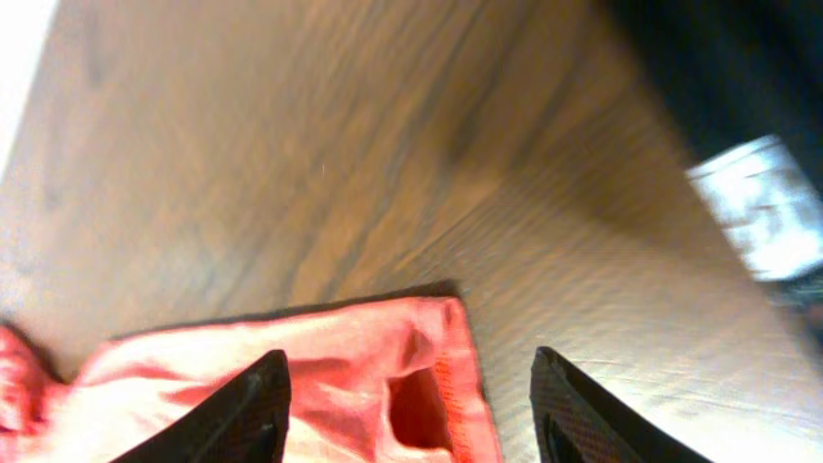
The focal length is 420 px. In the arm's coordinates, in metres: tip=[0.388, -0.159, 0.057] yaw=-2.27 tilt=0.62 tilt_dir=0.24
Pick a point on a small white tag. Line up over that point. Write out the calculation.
Small white tag: pixel (750, 181)
Spot straight below the gripper: (504, 308)
Offset right in the picture ≈ 0.071 m
Offset up in the picture ≈ 0.046 m
Picture right, in the arm's axes = (cos(yaw), sin(yaw)) = (cos(-2.27), sin(-2.27)) = (-0.644, -0.765)
Picture up, in the arm's axes = (-sin(yaw), cos(yaw)) = (0.765, -0.644)
Move = offset right × picture right + offset up × picture up = 0.071 × (-0.644, -0.765) + 0.046 × (0.765, -0.644) = (-0.011, -0.084) m
Target = tip + move = (0.388, -0.159) + (-0.011, -0.084) = (0.377, -0.243) m
Distance to move = √((-0.011)² + (-0.084)²) = 0.085 m
Lined up already (within 0.02 m)? 0.085 ≥ 0.02, so no
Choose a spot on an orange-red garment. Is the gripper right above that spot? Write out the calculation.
Orange-red garment: pixel (381, 354)
Spot straight below the gripper: (504, 308)
Offset right in the picture ≈ -0.056 m
Offset up in the picture ≈ -0.029 m
Picture right, in the arm's axes = (cos(yaw), sin(yaw)) = (cos(-2.27), sin(-2.27)) = (-0.644, -0.765)
Picture up, in the arm's axes = (-sin(yaw), cos(yaw)) = (0.765, -0.644)
Move = offset right × picture right + offset up × picture up = -0.056 × (-0.644, -0.765) + (-0.029) × (0.765, -0.644) = (0.014, 0.062) m
Target = tip + move = (0.388, -0.159) + (0.014, 0.062) = (0.402, -0.097) m
Distance to move = √(0.014² + 0.062²) = 0.064 m
Lined up (within 0.02 m)? 0.064 ≥ 0.02, so no
